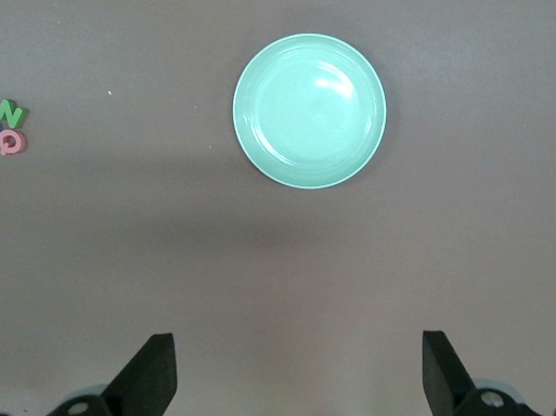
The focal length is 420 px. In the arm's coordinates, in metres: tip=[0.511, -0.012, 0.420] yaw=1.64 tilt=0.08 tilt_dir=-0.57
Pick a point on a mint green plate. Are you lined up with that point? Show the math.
Mint green plate: pixel (308, 106)
Going straight down, the gripper lands at: (330, 176)
Error right in the picture ~ -0.030 m
Error up in the picture ~ 0.092 m
Picture right, in the arm's axes = (cos(yaw), sin(yaw)) = (cos(1.64), sin(1.64)) = (-0.069, 0.998)
Picture up, in the arm's axes = (-sin(yaw), cos(yaw)) = (-0.998, -0.069)
Move = error right * picture right + error up * picture up = -0.030 * (-0.069, 0.998) + 0.092 * (-0.998, -0.069) = (-0.090, -0.036) m
Goal = tip + move = (0.511, -0.012) + (-0.090, -0.036) = (0.421, -0.048) m
Distance to move = sqrt((-0.090)**2 + (-0.036)**2) = 0.097 m
Lined up (within 0.02 m)? 0.097 >= 0.02, so no
